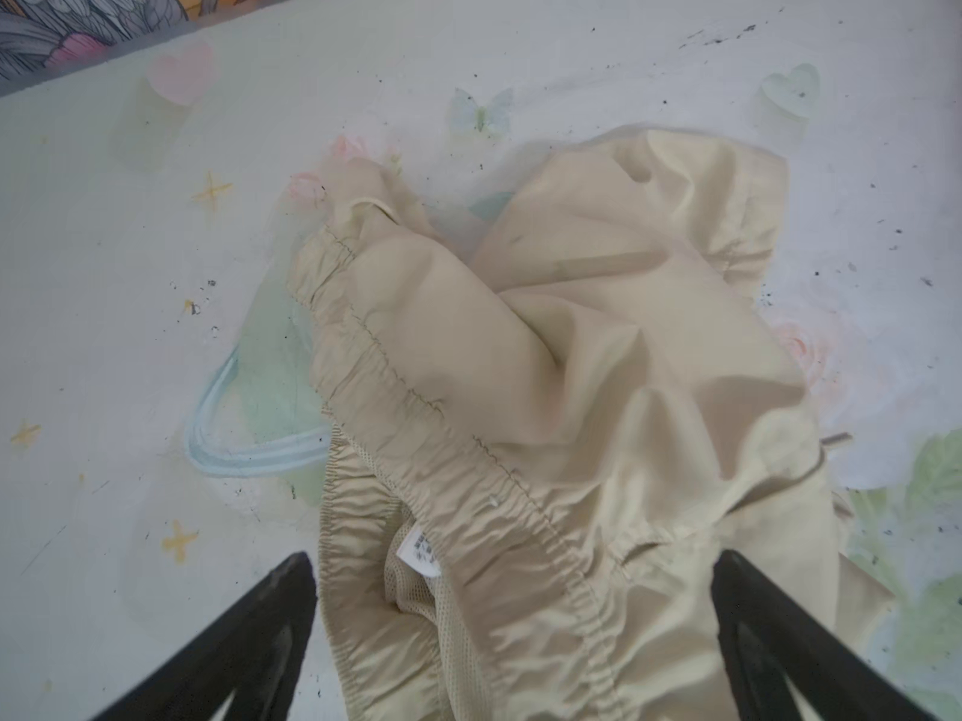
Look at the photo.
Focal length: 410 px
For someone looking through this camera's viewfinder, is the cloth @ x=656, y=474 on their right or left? Right.
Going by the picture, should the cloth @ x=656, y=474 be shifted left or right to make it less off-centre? Left.
